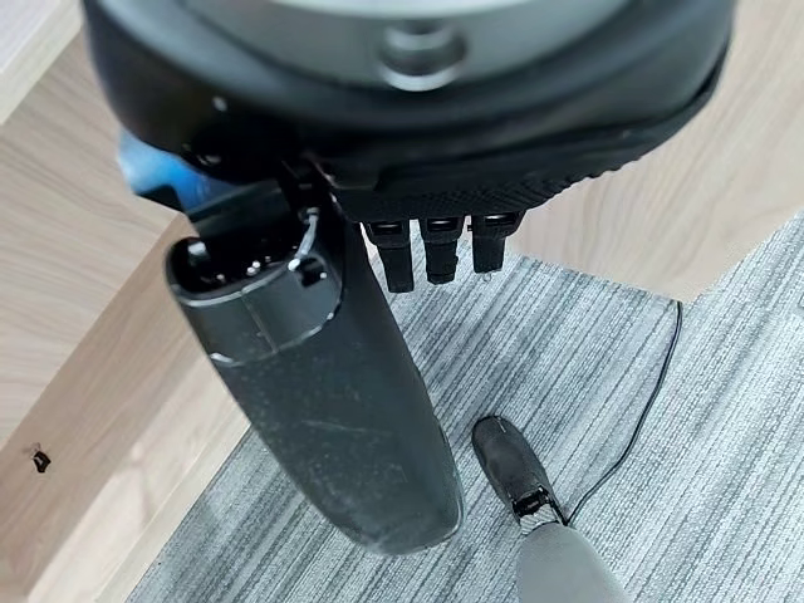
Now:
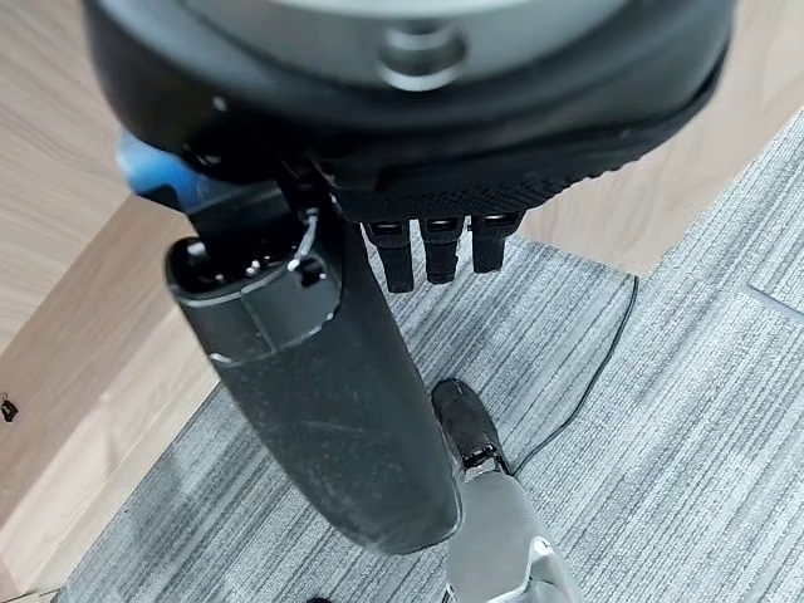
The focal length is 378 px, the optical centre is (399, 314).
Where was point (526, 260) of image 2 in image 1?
[562, 289]
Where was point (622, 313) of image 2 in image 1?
[669, 340]
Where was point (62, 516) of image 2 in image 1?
[96, 572]
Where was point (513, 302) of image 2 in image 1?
[551, 332]
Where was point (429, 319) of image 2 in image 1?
[463, 353]
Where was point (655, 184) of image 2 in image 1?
[715, 213]
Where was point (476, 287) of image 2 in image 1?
[511, 318]
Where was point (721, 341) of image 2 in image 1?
[777, 366]
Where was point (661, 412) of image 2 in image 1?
[721, 445]
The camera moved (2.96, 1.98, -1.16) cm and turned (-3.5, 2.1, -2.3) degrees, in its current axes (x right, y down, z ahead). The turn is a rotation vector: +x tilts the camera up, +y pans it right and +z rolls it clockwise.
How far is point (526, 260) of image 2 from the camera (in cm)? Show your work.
In image 1: (562, 289)
Lens distortion: small
Without the rotation = (562, 289) rotated by (3.5, -2.1, 2.3) degrees = (548, 272)
Shift in x = 548 - 526 = 22 px
Pixels from centre = 548 - 399 = 149 px
Depth = (focal length * move right - pixels from centre * move ahead) / shift = (378 * 2.96 - 149 * (-1.16)) / 22 = (1118.88 - (-172.84)) / 22 = 1291.72 / 22 = 58.7 cm
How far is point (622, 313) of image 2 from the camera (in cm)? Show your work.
In image 1: (669, 340)
Lens distortion: small
Without the rotation = (669, 340) rotated by (3.5, -2.1, 2.3) degrees = (647, 327)
Shift in x = 647 - 622 = 25 px
Pixels from centre = 647 - 399 = 248 px
Depth = (focal length * move right - pixels from centre * move ahead) / shift = (378 * 2.96 - 248 * (-1.16)) / 25 = (1118.88 - (-287.68)) / 25 = 1406.56 / 25 = 56.3 cm
